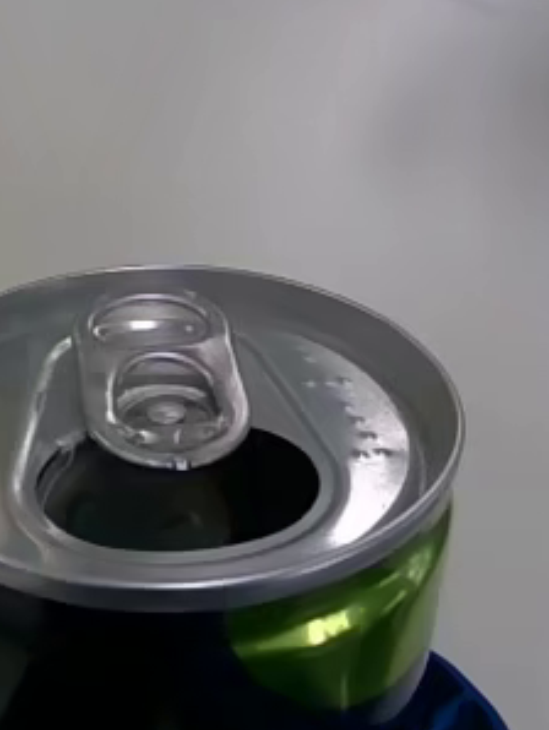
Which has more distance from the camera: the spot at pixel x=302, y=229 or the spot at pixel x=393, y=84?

The spot at pixel x=393, y=84

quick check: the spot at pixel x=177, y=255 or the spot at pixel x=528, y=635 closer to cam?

The spot at pixel x=528, y=635

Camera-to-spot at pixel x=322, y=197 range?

~43.0 centimeters

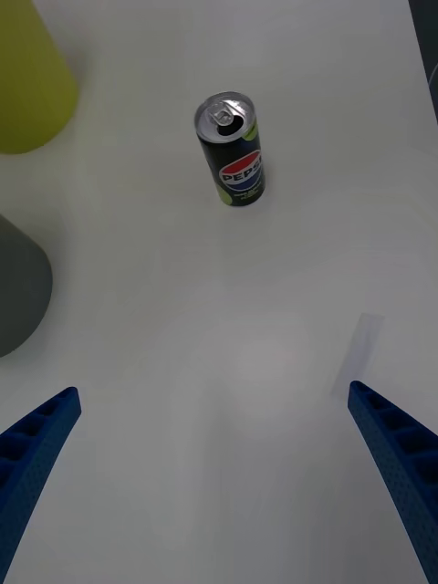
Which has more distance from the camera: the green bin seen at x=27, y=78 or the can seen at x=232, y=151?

The green bin

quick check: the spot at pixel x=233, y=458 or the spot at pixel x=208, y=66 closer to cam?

The spot at pixel x=233, y=458

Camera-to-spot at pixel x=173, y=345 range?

~35.5 centimeters

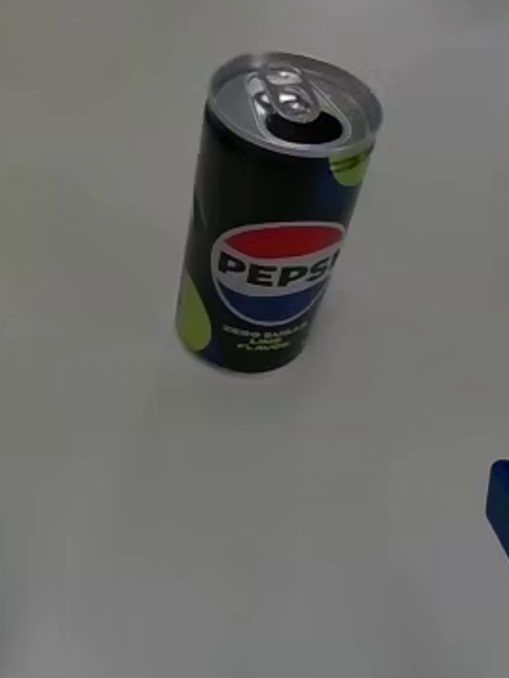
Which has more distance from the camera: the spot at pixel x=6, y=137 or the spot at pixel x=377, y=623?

The spot at pixel x=6, y=137

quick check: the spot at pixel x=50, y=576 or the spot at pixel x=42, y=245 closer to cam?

The spot at pixel x=50, y=576

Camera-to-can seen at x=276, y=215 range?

~21.8 centimeters

